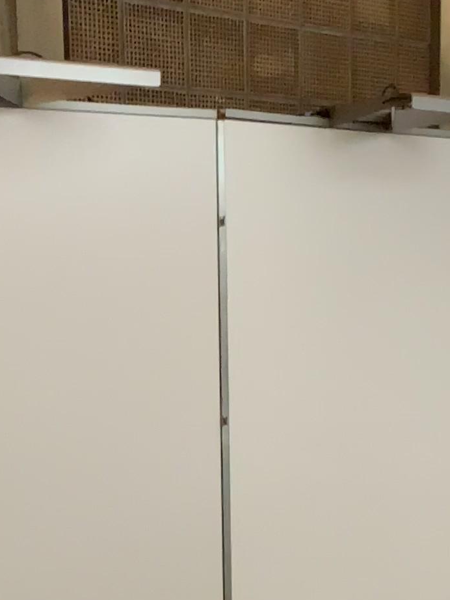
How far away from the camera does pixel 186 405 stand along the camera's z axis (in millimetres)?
3086

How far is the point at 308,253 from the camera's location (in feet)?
11.0

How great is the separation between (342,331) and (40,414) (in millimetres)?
1118

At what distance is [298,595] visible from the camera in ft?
11.1

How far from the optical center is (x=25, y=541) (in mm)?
2813

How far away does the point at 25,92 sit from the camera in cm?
286

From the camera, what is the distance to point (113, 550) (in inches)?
117

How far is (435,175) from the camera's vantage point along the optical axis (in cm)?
379

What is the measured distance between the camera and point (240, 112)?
3286 millimetres

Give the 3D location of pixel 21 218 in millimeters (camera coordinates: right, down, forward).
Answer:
(-541, -213, 2776)

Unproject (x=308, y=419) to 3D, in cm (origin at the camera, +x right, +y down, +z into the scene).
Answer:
(27, 39, 337)

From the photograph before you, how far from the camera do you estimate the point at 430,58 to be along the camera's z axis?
4.21 metres

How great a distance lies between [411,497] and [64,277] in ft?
5.31

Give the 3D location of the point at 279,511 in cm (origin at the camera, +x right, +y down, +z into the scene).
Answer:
(17, 68, 330)
